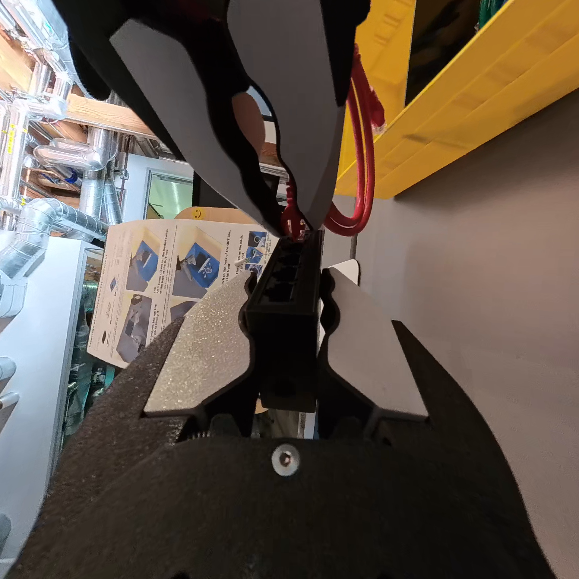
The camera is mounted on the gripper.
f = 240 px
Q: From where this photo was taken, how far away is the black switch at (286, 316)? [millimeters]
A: 79 millimeters.
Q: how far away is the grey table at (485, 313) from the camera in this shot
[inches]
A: 8.5 inches.
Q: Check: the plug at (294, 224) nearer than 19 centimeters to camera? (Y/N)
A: Y.
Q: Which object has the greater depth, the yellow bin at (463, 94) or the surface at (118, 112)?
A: The surface at (118, 112).
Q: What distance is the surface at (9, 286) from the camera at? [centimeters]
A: 207.9 centimeters.
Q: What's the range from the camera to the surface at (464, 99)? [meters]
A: 0.178 meters.
